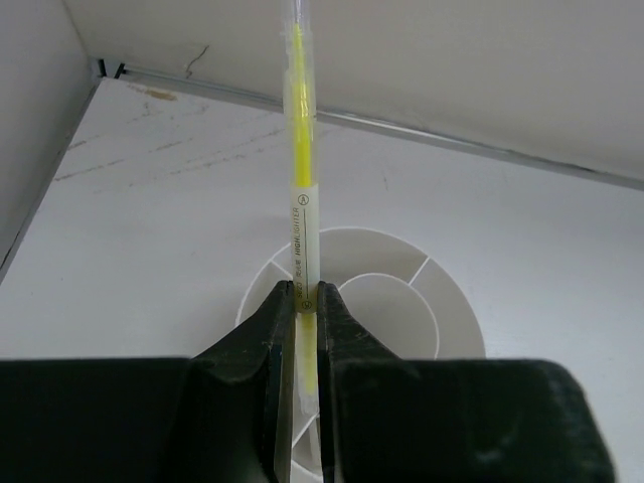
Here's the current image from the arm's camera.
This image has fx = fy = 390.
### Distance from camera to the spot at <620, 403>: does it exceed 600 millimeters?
No

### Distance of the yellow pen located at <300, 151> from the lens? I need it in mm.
The distance from the camera to the yellow pen located at <300, 151> is 117 millimeters.

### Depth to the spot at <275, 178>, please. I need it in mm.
Along the camera's viewing axis, the spot at <275, 178> is 373 millimeters out.

